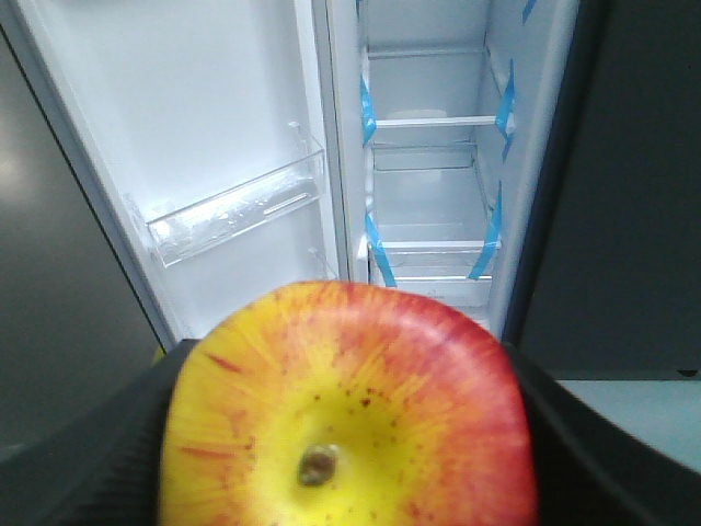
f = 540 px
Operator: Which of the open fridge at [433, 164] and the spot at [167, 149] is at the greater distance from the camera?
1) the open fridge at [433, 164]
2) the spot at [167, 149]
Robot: 1) the open fridge at [433, 164]
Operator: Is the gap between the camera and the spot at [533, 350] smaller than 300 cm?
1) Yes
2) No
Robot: 1) Yes
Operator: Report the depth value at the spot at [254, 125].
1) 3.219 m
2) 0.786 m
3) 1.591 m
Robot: 2) 0.786 m
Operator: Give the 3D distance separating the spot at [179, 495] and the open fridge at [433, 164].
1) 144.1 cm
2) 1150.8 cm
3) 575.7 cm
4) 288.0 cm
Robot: 1) 144.1 cm
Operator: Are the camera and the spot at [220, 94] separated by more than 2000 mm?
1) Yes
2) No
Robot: 2) No
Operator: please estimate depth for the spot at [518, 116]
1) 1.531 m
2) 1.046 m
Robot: 2) 1.046 m
